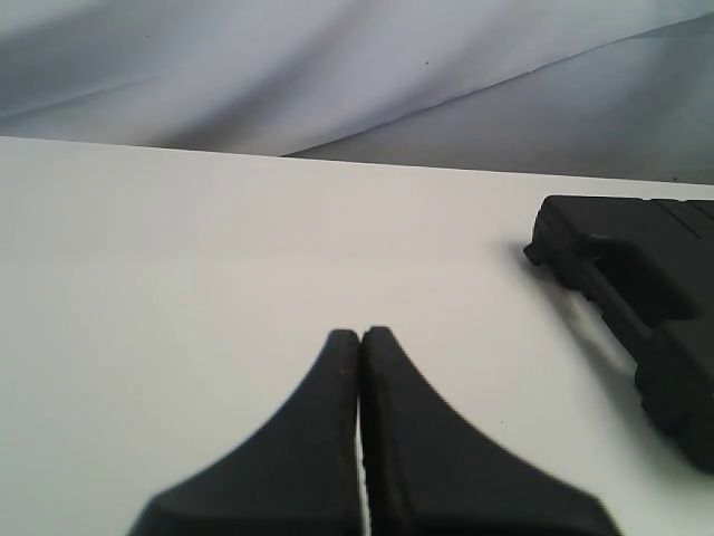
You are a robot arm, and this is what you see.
Operator: What depth would a depth sensor at the camera report for pixel (548, 313) (cm)?
Robot: 46.0 cm
Operator: Does pixel (129, 488) or pixel (308, 262) sit farther from the camera?
Robot: pixel (308, 262)
Operator: Work out how far pixel (586, 369) is from the camera's viewpoint. I need it in cm.
Robot: 40.6 cm
Operator: Can you tell how far pixel (123, 264) is from the camera (cm)?
Robot: 46.5 cm
Operator: Quick one: depth of pixel (315, 351) (cm)?
Robot: 39.7 cm
Operator: How far from pixel (315, 351) is pixel (308, 262) (cm)?
Robot: 11.3 cm
